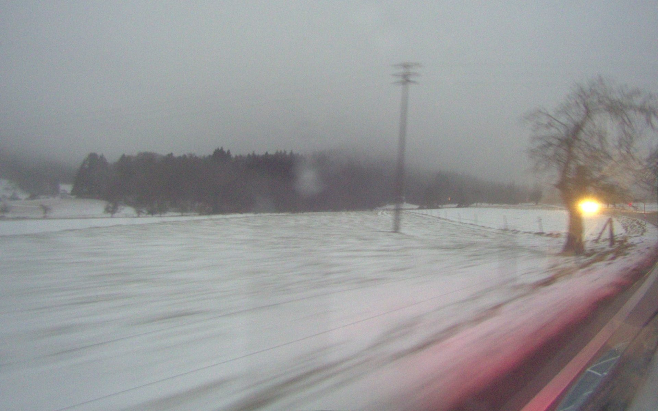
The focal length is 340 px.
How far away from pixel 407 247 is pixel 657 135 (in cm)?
977

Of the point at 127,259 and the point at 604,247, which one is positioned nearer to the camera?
the point at 127,259

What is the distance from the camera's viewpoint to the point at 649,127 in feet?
42.3

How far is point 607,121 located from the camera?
1330 centimetres

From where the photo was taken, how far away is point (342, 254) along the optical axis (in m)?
13.1

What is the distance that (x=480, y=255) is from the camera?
460 inches

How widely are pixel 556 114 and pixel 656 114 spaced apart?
3.46 metres

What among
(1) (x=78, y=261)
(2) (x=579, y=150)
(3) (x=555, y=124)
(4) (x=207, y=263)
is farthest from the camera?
(3) (x=555, y=124)

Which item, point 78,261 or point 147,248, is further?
point 147,248

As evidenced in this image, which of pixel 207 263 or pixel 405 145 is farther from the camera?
pixel 405 145

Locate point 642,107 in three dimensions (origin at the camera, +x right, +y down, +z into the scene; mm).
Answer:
(13473, -3832, 14413)

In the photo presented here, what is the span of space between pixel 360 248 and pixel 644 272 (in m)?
9.14

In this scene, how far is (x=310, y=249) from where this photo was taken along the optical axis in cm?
1448

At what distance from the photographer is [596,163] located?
523 inches

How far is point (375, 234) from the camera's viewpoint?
2347 cm

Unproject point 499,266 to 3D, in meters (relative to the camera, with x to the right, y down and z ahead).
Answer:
(4.87, 1.74, 9.50)

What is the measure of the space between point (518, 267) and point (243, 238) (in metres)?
16.0

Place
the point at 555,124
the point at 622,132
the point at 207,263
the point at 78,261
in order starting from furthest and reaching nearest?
the point at 555,124, the point at 622,132, the point at 78,261, the point at 207,263

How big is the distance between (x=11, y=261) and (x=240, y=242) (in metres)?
9.21

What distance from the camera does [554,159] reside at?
18.2 meters

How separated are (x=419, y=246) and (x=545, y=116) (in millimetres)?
8472

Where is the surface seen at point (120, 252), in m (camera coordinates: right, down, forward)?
(-8.90, 2.14, 14.79)

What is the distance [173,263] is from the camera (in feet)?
37.8
